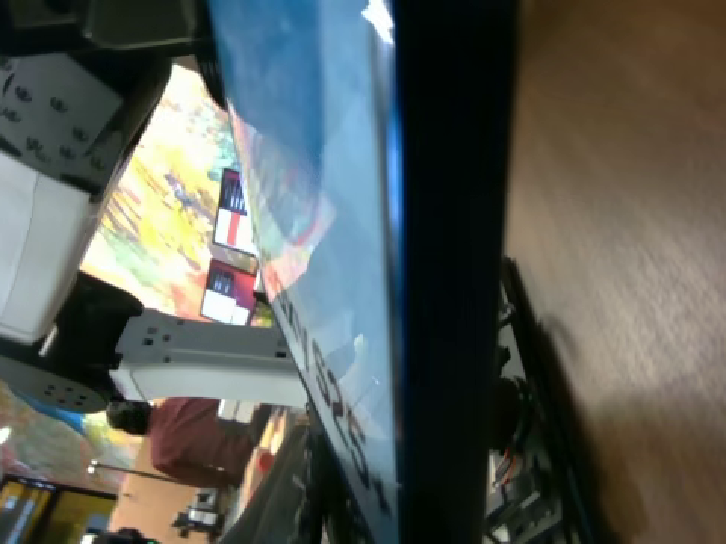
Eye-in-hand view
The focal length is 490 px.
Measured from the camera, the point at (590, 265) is 0.435 metres away.
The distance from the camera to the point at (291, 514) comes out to 0.060 metres.
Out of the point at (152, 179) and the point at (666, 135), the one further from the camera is the point at (152, 179).
